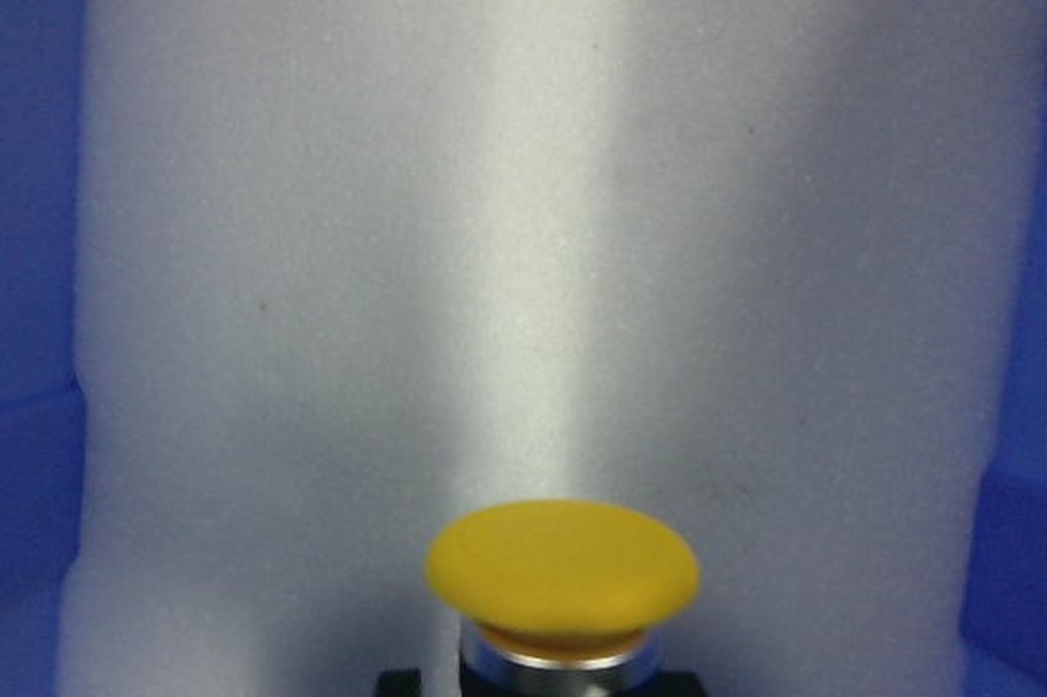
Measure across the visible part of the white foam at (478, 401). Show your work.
Real span ≈ 17.0 cm
Edge pixels: (89, 401), (995, 401)
Span in the image = 995 - 89 = 906 px
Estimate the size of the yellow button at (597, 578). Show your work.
Real span ≈ 4.4 cm
Edge pixels: (427, 578), (698, 578)
Span in the image = 698 - 427 = 271 px
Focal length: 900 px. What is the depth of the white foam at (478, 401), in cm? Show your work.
Distance = focal length × real span / span in the image = 900 × 17.0 / 906 = 16.9 cm
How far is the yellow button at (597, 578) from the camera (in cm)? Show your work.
Distance = focal length × real span / span in the image = 900 × 4.4 / 271 = 14.6 cm
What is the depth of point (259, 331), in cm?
16.6
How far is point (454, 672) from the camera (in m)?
0.17
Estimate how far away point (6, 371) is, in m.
0.14
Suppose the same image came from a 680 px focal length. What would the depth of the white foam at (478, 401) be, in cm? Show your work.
Distance = focal length × real span / span in the image = 680 × 17.0 / 906 = 12.8 cm
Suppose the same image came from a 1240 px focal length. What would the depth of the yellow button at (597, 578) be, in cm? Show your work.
Distance = focal length × real span / span in the image = 1240 × 4.4 / 271 = 20.1 cm
